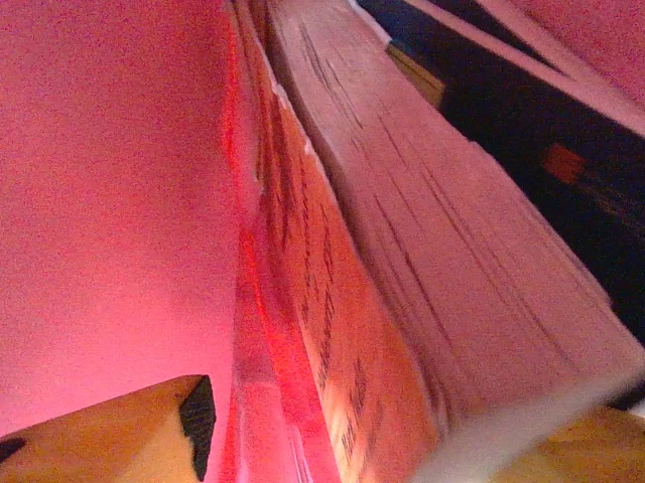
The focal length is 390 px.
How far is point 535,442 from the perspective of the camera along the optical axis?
0.193ft

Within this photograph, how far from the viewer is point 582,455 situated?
0.188 ft

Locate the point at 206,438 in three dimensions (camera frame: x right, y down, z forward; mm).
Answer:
(-27, 45, 89)

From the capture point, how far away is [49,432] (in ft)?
0.214

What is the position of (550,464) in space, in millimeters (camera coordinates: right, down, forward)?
(32, 32, 55)

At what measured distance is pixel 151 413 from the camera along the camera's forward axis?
71mm

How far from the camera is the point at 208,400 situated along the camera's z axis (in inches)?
3.55

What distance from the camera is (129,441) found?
0.206 ft

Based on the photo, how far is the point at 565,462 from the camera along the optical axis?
0.055 meters

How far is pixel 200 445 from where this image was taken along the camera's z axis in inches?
3.34

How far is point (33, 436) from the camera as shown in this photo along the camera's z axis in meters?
0.064

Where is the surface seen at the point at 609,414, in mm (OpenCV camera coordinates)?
(49, 30, 67)
